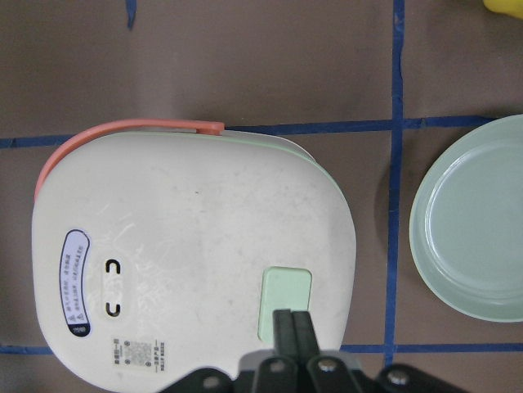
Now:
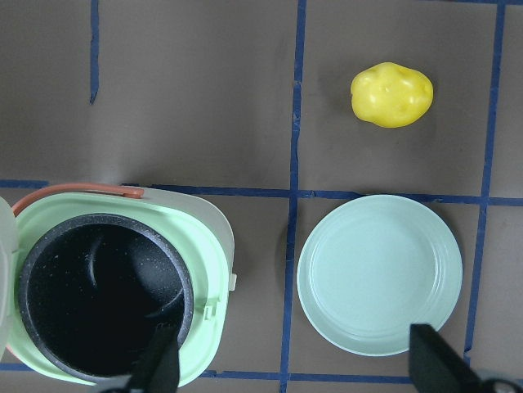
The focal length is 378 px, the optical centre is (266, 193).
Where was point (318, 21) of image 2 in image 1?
out of view
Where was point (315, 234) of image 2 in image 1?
[431, 174]
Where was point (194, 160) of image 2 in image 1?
[265, 90]
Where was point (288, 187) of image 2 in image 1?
[389, 117]
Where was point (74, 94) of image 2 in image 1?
[108, 18]
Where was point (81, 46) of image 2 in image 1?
out of view
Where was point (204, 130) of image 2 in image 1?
[276, 49]
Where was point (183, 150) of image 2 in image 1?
[251, 79]
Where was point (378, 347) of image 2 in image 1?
[512, 310]
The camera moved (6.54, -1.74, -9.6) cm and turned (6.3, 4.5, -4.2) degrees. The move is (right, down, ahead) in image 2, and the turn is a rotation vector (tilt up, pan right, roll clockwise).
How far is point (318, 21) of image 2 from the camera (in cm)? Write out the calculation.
In image 1: out of view, so can't triangulate
Depth: about 44.7 cm
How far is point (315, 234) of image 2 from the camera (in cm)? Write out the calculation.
In image 1: (431, 174)
Lens distortion: small
With the camera's turn undone = (431, 174) rotated by (-6.3, -4.5, 4.2) degrees = (396, 226)
Disparity in x = 396 - 315 = 81 px
Pixels from centre = 396 - 266 = 130 px
Depth = (focal length * move right - pixels from centre * move ahead) / disparity = (378 * 6.54 - 130 * (-9.6)) / 81 = (2472.12 - (-1248)) / 81 = 3720.12 / 81 = 45.9 cm
